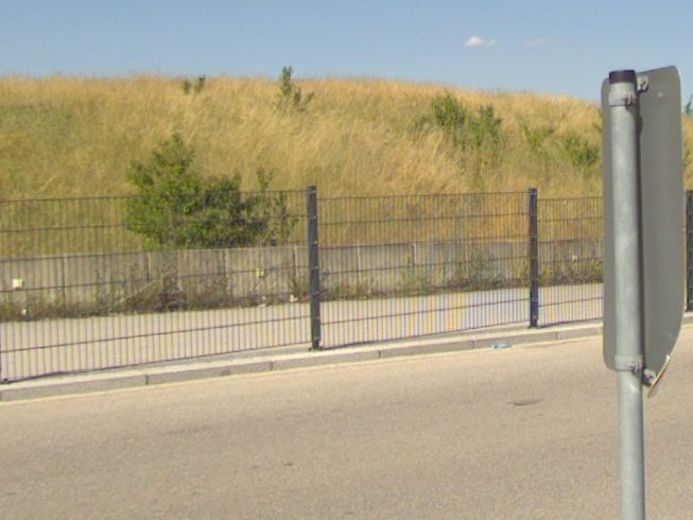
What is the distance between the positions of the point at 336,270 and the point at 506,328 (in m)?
4.90

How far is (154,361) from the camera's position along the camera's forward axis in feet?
28.9

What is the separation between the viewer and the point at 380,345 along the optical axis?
892 cm

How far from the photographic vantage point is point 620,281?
17.0m

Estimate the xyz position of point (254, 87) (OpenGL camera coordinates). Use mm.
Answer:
(-2708, 4956, -31438)

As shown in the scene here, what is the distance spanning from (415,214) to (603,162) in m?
9.90

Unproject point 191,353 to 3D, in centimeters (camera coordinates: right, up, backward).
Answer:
(-131, -77, -918)

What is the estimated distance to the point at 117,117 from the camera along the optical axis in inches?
884

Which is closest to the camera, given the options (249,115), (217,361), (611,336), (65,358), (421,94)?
(217,361)

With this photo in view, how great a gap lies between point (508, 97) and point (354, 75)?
580cm

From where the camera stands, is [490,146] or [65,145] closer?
[65,145]

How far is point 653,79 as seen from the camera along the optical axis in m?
2.50

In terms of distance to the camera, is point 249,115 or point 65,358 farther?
point 249,115

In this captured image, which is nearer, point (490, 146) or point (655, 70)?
point (655, 70)

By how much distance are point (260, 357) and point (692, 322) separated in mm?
5243

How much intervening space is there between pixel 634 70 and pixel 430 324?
8677 mm

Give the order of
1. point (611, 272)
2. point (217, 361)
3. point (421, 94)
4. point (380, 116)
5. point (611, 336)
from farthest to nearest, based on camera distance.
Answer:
point (421, 94)
point (380, 116)
point (611, 272)
point (611, 336)
point (217, 361)

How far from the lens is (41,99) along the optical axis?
24.5m

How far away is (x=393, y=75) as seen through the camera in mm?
37035

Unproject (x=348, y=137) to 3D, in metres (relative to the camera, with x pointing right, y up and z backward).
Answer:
(0.07, 2.65, -23.42)

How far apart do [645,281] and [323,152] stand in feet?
27.3

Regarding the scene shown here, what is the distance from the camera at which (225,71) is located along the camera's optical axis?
35989mm

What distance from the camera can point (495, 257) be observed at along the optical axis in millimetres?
16265
